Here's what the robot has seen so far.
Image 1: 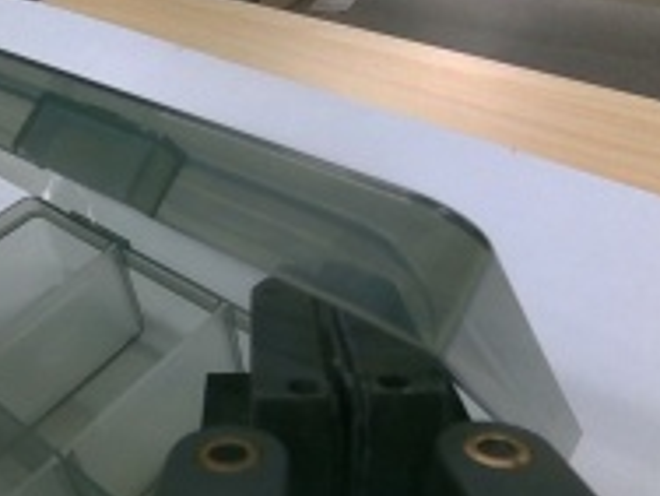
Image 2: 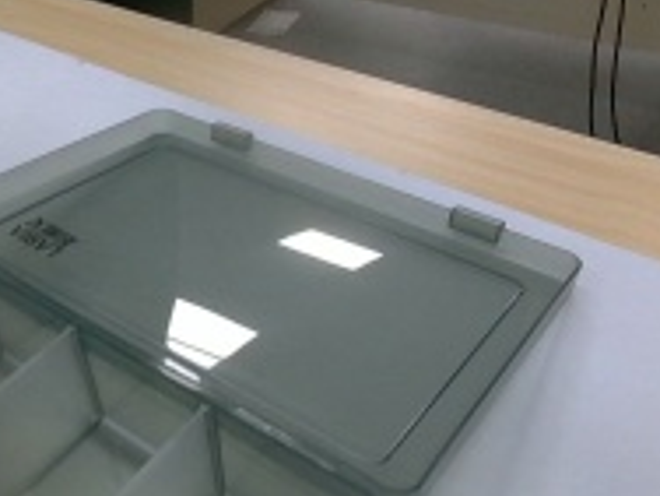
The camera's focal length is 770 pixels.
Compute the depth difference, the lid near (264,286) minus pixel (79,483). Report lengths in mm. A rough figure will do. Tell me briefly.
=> Estimated 64 mm.
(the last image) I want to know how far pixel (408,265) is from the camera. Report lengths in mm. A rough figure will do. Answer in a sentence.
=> I'd estimate 281 mm.
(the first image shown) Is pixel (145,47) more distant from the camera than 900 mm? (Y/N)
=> N
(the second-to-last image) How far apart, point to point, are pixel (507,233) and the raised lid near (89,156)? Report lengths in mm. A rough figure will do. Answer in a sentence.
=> They're about 216 mm apart.
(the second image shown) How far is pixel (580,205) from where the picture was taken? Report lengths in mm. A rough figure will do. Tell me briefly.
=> Roughly 355 mm.
